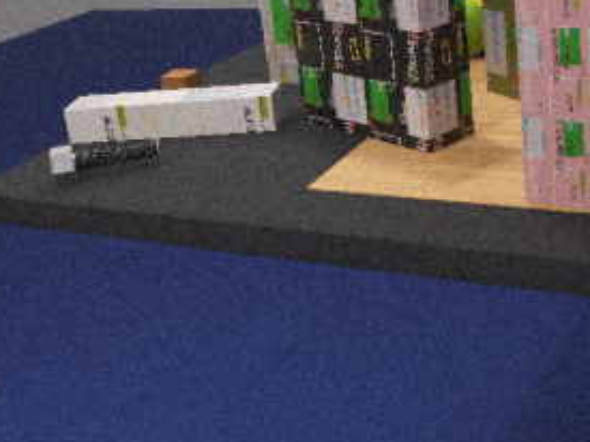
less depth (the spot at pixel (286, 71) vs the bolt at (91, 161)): bolt at (91, 161)
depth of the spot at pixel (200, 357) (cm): 238
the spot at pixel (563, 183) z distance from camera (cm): 70
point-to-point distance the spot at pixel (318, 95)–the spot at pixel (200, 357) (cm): 153
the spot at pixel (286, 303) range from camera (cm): 256
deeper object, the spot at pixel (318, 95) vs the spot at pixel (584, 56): spot at pixel (318, 95)
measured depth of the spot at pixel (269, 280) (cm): 270
